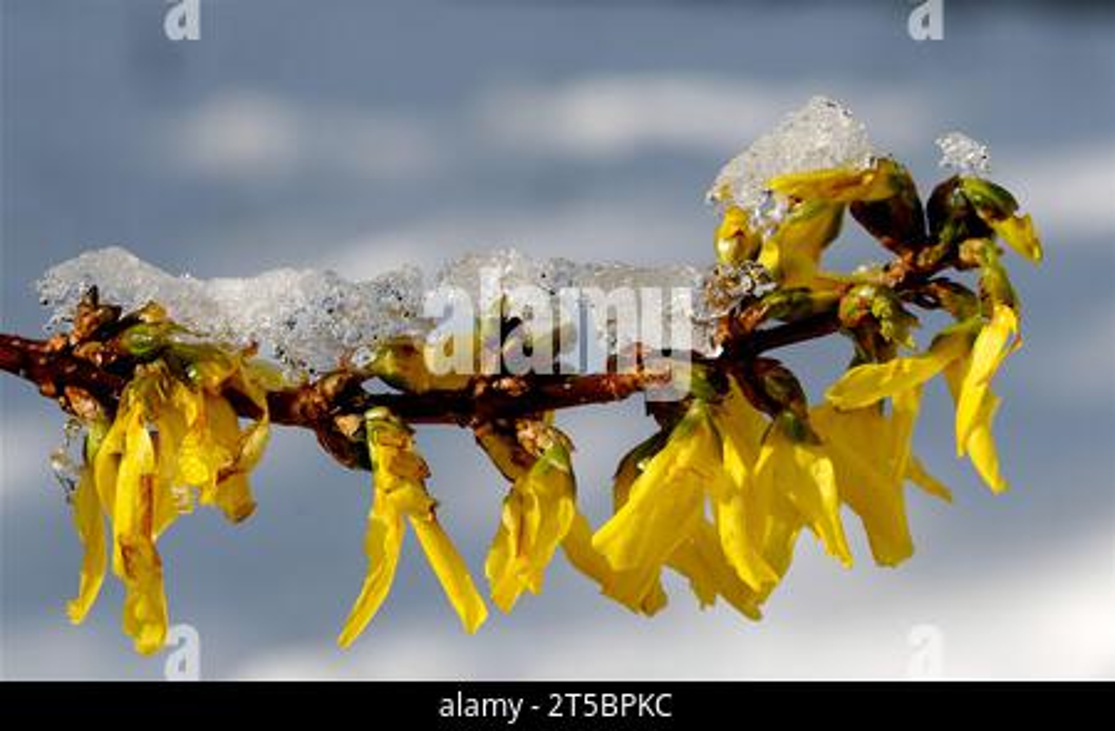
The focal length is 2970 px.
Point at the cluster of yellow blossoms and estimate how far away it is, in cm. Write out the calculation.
Pixel: (672, 479)
Edge pixels: (85, 546), (1014, 345)
Span in pixels = √((1014 − 85)² + (546 − 345)²) = 950 px
Real span ≈ 10.2 cm
Distance from the camera = focal length × real span ÷ span in pixels = 2970 × 10.2 ÷ 950 = 31.9 cm
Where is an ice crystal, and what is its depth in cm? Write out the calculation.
Pixel: (794, 154)
Edge pixels: (709, 196), (861, 122)
Span in pixels = √((861 − 709)² + (196 − 122)²) = 169 px
Real span ≈ 1.8 cm
Distance from the camera = focal length × real span ÷ span in pixels = 2970 × 1.8 ÷ 169 = 31.6 cm
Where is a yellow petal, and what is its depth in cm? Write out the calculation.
Pixel: (739, 489)
Edge pixels: (734, 385), (752, 588)
Span in pixels = √((752 − 734)² + (588 − 385)²) = 204 px
Real span ≈ 2.2 cm
Distance from the camera = focal length × real span ÷ span in pixels = 2970 × 2.2 ÷ 204 = 32.0 cm
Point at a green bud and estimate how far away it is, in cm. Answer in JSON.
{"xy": [895, 214], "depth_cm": 31.7}
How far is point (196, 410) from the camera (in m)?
0.321
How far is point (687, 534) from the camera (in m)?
0.325
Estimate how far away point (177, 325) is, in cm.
32.1
